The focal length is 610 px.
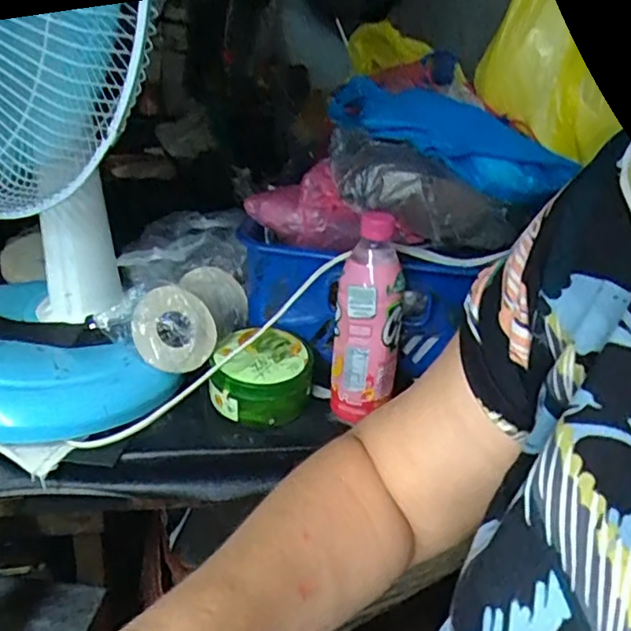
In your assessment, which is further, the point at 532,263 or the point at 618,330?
the point at 532,263

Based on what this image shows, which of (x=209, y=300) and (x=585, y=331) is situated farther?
(x=209, y=300)

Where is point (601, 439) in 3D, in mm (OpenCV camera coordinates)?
(99, 43, 211)

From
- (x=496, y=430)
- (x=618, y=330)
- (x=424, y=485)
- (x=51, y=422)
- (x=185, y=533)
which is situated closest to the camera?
(x=618, y=330)

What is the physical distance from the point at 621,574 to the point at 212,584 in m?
0.160

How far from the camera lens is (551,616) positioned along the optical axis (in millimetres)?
210

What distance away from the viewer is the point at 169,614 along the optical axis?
0.241 metres

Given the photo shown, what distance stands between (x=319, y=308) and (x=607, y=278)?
430 millimetres

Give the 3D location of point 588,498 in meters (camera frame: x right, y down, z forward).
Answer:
(0.095, 0.064, 0.212)

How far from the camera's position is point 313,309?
642 millimetres

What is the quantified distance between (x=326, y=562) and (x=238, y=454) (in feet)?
0.941

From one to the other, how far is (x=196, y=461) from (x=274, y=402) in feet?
0.297

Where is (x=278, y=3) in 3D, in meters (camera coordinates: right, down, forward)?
(-0.106, -0.905, 1.770)

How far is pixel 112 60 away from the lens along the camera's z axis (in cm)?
39.1

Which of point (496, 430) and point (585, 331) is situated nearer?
point (585, 331)

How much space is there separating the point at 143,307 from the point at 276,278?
5.41 inches

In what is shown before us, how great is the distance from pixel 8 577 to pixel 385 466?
738 mm

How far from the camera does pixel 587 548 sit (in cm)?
20.9

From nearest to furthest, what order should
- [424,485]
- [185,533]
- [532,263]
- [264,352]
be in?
[532,263], [424,485], [264,352], [185,533]

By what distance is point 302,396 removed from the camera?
2.016ft

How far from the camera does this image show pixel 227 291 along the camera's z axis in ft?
2.192

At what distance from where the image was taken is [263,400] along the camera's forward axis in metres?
0.582

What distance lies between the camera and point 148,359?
0.608 meters
